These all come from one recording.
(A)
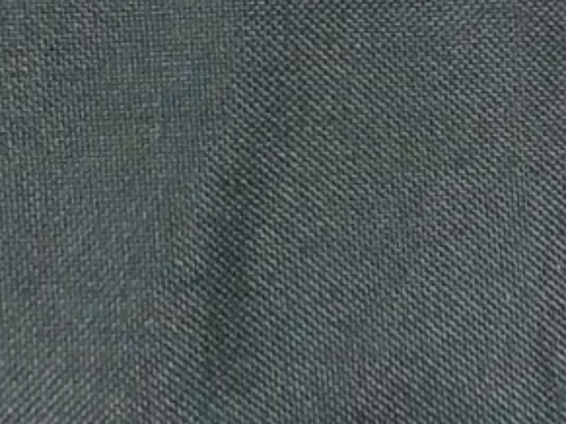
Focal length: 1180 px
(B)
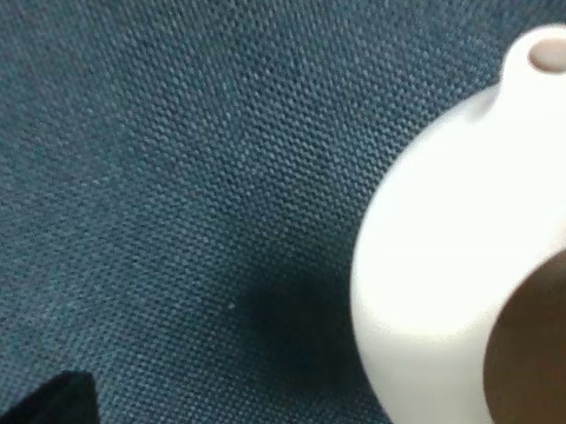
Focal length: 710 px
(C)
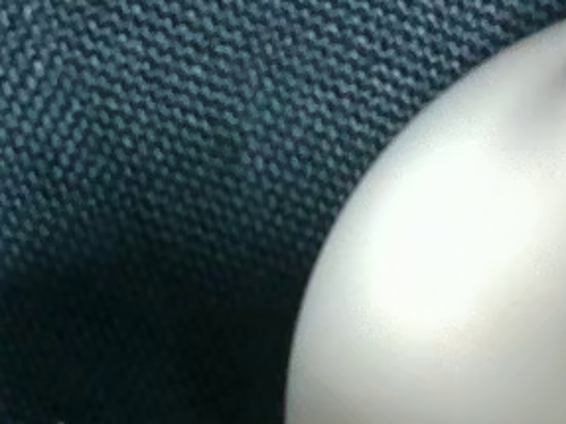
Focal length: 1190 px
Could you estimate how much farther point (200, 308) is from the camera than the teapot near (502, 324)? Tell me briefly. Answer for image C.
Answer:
That's about 5.6 cm.
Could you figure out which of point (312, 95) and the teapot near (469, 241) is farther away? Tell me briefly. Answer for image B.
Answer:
My answer is point (312, 95).
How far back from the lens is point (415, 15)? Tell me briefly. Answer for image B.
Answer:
The camera is 15.4 cm from point (415, 15).
